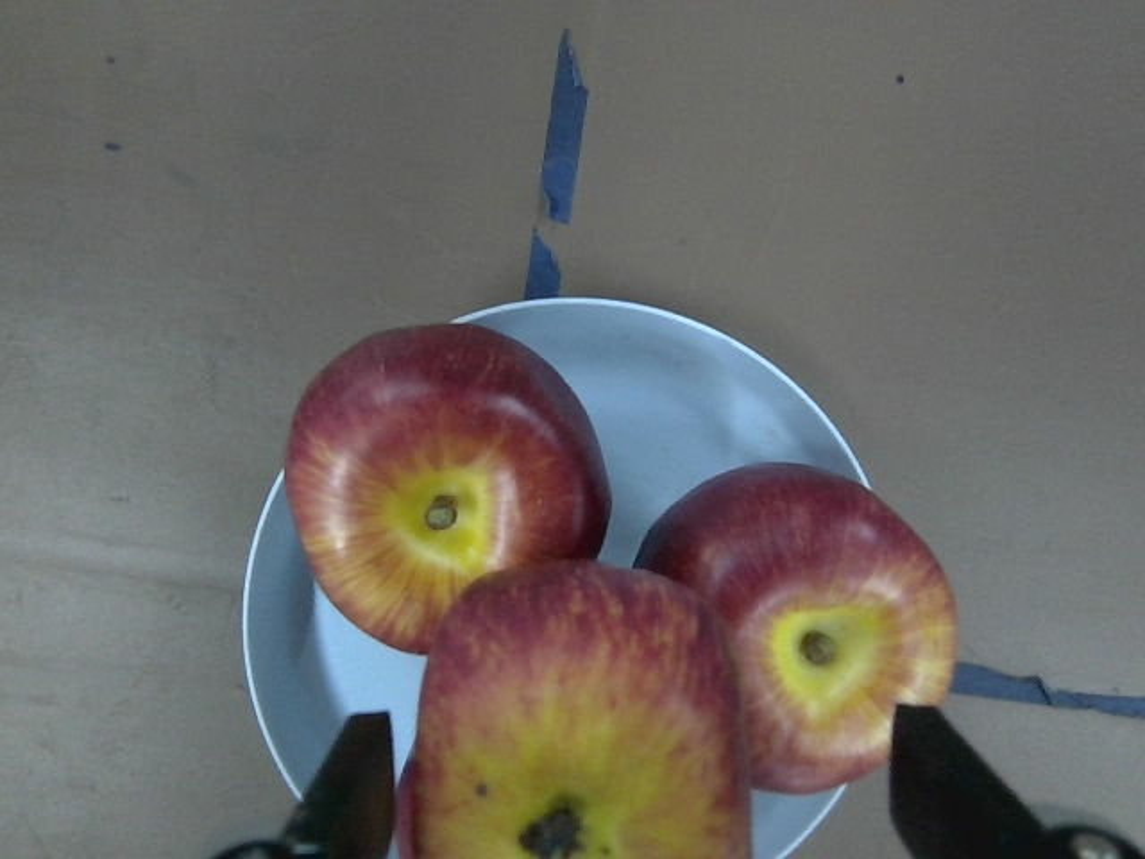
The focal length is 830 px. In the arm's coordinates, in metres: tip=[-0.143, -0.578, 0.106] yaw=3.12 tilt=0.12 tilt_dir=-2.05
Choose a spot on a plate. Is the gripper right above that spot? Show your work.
Plate: at (686, 407)
Where the gripper would land: (638, 731)
Offset right in the picture ~ 0.024 m
Offset up in the picture ~ 0.065 m
Picture right, in the arm's axes = (cos(yaw), sin(yaw)) = (cos(3.12), sin(3.12)) = (-1.000, 0.022)
Picture up, in the arm's axes = (-sin(yaw), cos(yaw)) = (-0.022, -1.000)
Move = offset right * picture right + offset up * picture up = 0.024 * (-1.000, 0.022) + 0.065 * (-0.022, -1.000) = (-0.025, -0.064) m
New position = tip + move = (-0.143, -0.578) + (-0.025, -0.064) = (-0.168, -0.642) m
Length of the move = sqrt((-0.025)**2 + (-0.064)**2) = 0.069 m
Lined up (within 0.02 m)? 0.069 >= 0.02, so no
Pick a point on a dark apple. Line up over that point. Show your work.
Dark apple: at (448, 464)
Where the gripper would land: (638, 731)
Offset right in the picture ~ -0.037 m
Offset up in the picture ~ 0.052 m
Picture right, in the arm's axes = (cos(yaw), sin(yaw)) = (cos(3.12), sin(3.12)) = (-1.000, 0.022)
Picture up, in the arm's axes = (-sin(yaw), cos(yaw)) = (-0.022, -1.000)
Move = offset right * picture right + offset up * picture up = -0.037 * (-1.000, 0.022) + 0.052 * (-0.022, -1.000) = (0.036, -0.053) m
New position = tip + move = (-0.143, -0.578) + (0.036, -0.053) = (-0.107, -0.631) m
Length of the move = sqrt(0.036**2 + (-0.053)**2) = 0.064 m
Lined up before moving (within 0.02 m)? 0.064 >= 0.02, so no
